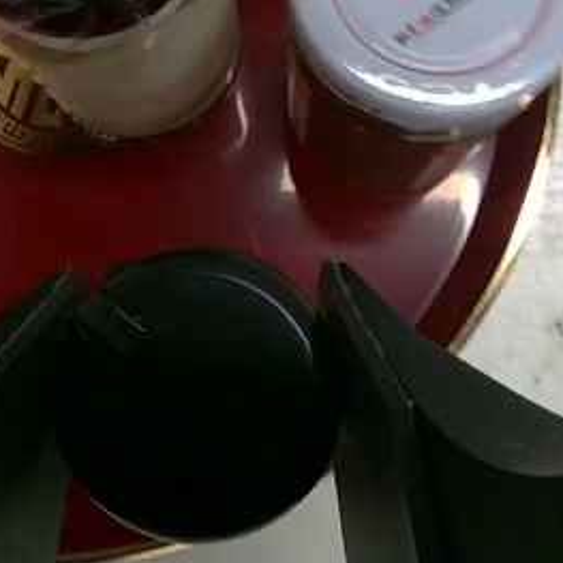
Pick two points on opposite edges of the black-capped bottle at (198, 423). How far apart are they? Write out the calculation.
Physical size ≈ 4.0 cm
Opposite edges: (161, 252), (223, 537)
Size in pixels = √((223 - 161)² + (537 - 252)²) = 292 px
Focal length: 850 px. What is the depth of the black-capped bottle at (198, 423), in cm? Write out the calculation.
Depth = focal length · physical size / size in pixels = 850 · 4.0 / 292 = 11.6 cm
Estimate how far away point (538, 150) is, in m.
0.234
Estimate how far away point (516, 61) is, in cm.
16.4
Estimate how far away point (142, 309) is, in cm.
11.8
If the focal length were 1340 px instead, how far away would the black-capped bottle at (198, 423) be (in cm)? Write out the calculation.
Depth = focal length · physical size / size in pixels = 1340 · 4.0 / 292 = 18.4 cm
